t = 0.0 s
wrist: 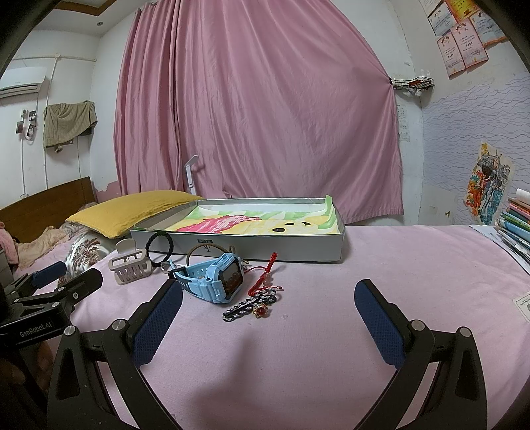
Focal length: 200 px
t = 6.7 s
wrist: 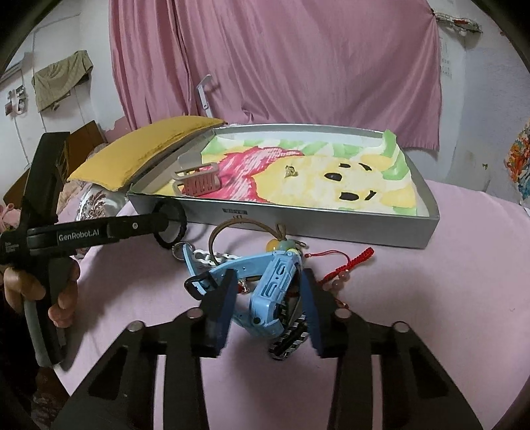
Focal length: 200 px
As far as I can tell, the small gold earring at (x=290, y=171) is 10.3 in from the camera.
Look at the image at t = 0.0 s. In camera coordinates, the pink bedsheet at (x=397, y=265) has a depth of 8.8 in.
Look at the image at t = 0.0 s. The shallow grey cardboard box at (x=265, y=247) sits 9.9 in from the camera.
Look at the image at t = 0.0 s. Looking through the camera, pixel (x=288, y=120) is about 47.5 in away.
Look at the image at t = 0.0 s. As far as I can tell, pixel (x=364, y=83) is 39.4 in from the camera.
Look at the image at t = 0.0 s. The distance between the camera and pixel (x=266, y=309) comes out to 7.0 in.
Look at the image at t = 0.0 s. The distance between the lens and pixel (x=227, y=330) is 6.2 in.
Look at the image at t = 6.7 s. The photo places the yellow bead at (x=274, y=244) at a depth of 6.2 in.
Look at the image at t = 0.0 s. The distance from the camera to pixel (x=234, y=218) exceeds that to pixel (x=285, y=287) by 9.2 in.
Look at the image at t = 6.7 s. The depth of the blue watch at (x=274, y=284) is 4.2 in.
